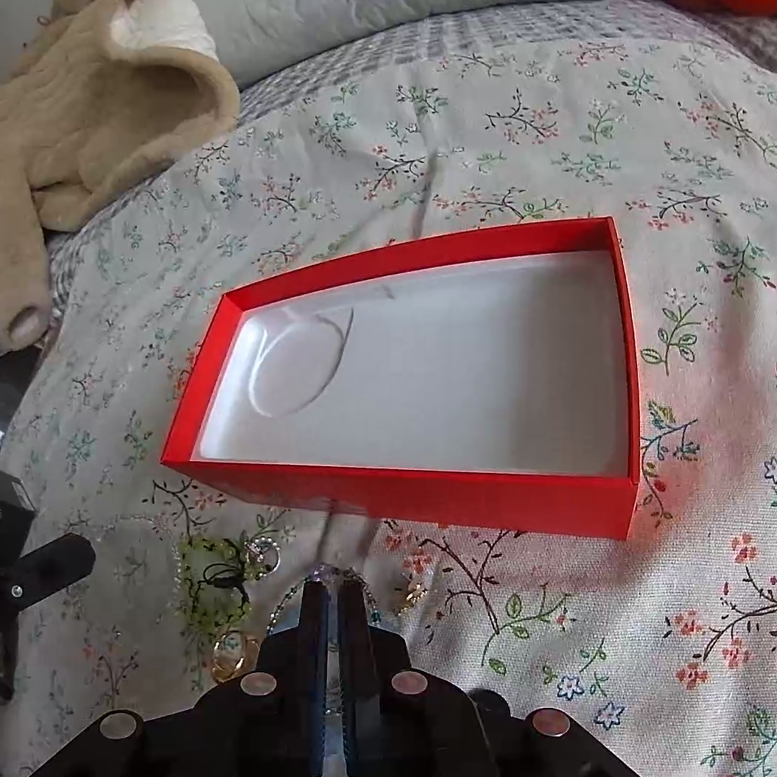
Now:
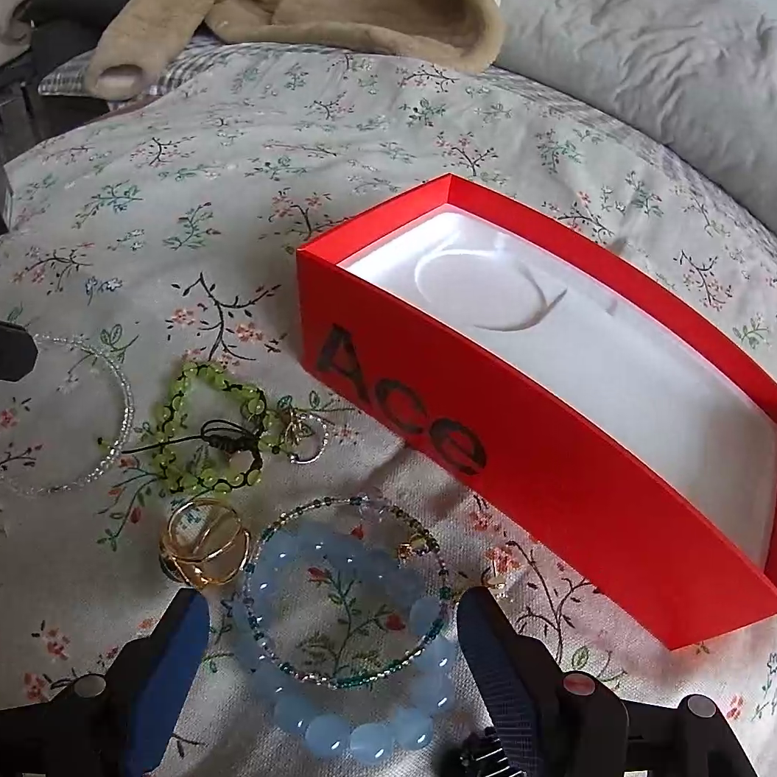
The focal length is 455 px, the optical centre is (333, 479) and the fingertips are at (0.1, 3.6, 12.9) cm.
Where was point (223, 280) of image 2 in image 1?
[169, 474]
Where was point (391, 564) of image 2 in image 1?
[348, 609]
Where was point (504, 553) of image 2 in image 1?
[417, 556]
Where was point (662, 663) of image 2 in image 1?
[616, 560]
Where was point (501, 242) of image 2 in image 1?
[291, 312]
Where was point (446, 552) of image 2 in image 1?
[373, 583]
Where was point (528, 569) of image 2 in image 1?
[441, 557]
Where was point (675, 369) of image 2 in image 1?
[467, 295]
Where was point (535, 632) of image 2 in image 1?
[461, 607]
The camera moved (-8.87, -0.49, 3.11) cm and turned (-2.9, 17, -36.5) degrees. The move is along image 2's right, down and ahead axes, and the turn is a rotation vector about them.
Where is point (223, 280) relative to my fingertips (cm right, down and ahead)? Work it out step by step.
In image 1: (169, 474)
Lens distortion: significant, but it mostly cancels in the depth
Without the rotation = (169, 474) rotated by (2.9, -17, 36.5) degrees = (53, 290)
Parallax in x = 53 − 223 = -170 px
Pixels from centre = 53 − 333 = -280 px
Depth = (focal length × move right − pixels from centre × move ahead) ÷ parallax = (455 × (-8.87) − (-280) × 3.11) ÷ (-170) = (-4035.85 − (-870.8)) ÷ (-170) = -3165.05 ÷ (-170) = 18.6 cm
Right of the camera ≈ -4.9 cm
Down from the camera ≈ -8.9 cm
From the fingertips = (right, down, depth) − fingertips = (-4.9, -8.9, 18.6) − (0.1, 3.6, 12.9) = (-5.0, -12.5, 5.7) cm
Between the fingers? no
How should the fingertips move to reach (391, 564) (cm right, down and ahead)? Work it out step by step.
In image 1: (348, 609)
Lens distortion: small
Without the rotation = (348, 609) rotated by (2.9, -17, 36.5) degrees = (141, 532)
Parallax in x = 141 − 391 = -250 px
Pixels from centre = 141 − 333 = -192 px
Depth = (focal length × move right − pixels from centre × move ahead) ÷ parallax = (455 × (-8.87) − (-192) × 3.11) ÷ (-250) = (-4035.85 − (-597.12)) ÷ (-250) = -3438.73 ÷ (-250) = 13.8 cm
Right of the camera = (x − centre x) × depth ÷ focal length = (391 − 333) × 13.8 ÷ 455 = 1.8 cm
Down from the camera = (y − centre y) × depth ÷ focal length = (564 − 479) × 13.8 ÷ 455 = 2.6 cm
From the fingertips = (right, down, depth) − fingertips = (1.8, 2.6, 13.8) − (0.1, 3.6, 12.9) = (1.7, -1.0, 0.9) cm
Between the fingers? maybe
